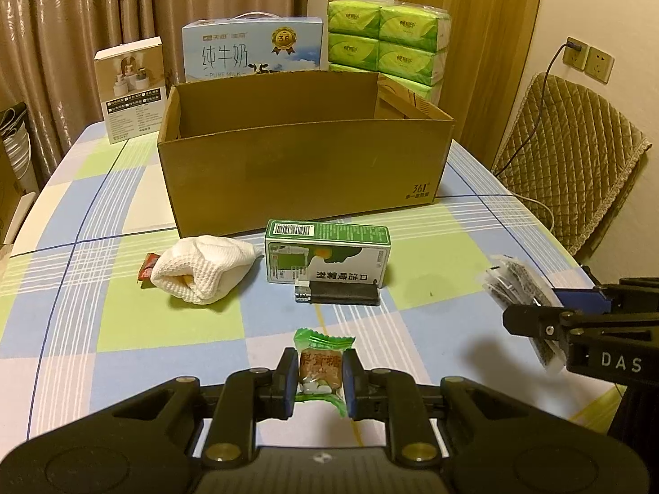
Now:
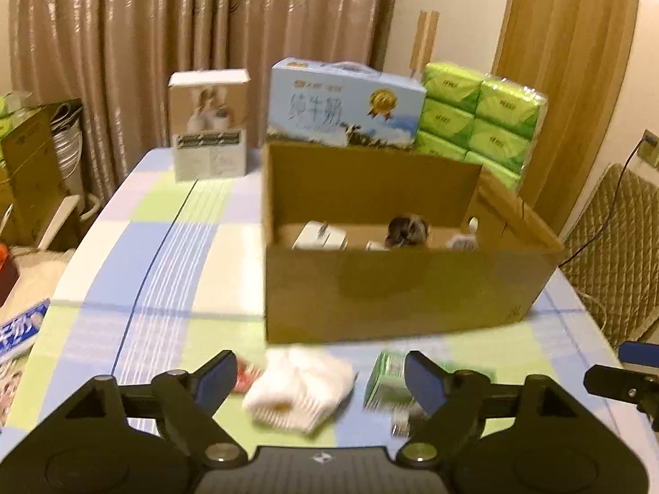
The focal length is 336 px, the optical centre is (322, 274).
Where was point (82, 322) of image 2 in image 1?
[34, 262]
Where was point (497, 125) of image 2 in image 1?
[401, 43]
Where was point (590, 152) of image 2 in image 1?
[516, 66]
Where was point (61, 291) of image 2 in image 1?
[17, 247]
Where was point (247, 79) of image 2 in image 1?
[160, 42]
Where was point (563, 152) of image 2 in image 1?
[486, 67]
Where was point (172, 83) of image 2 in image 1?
[97, 58]
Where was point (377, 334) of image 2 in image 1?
[280, 219]
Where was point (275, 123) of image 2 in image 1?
[191, 76]
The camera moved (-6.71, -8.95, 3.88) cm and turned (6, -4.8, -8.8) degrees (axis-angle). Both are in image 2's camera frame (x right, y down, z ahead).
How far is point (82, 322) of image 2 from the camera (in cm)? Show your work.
Match in image 1: (34, 262)
Lens distortion: too large to triangulate
Depth by eye ≈ 31.1 cm
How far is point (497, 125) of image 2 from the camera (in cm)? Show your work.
Match in image 1: (401, 43)
Lens distortion: too large to triangulate
Depth by eye ≈ 55.3 cm
